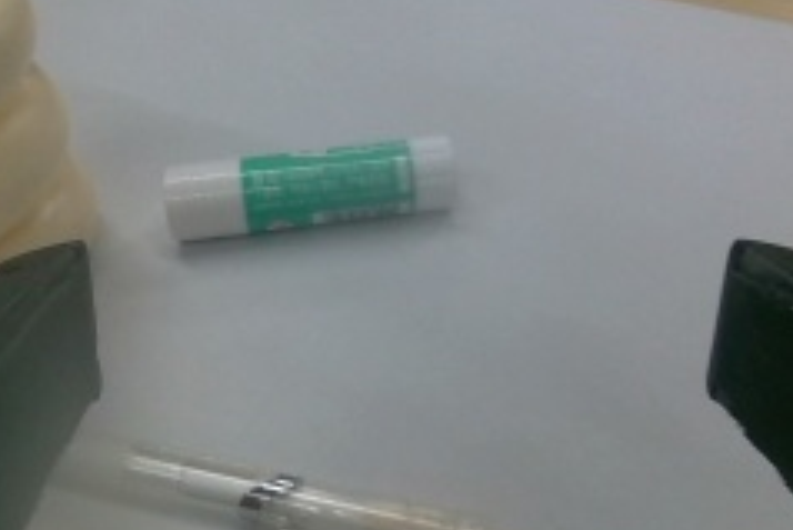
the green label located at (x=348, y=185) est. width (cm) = 2.3
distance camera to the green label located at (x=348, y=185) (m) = 0.236
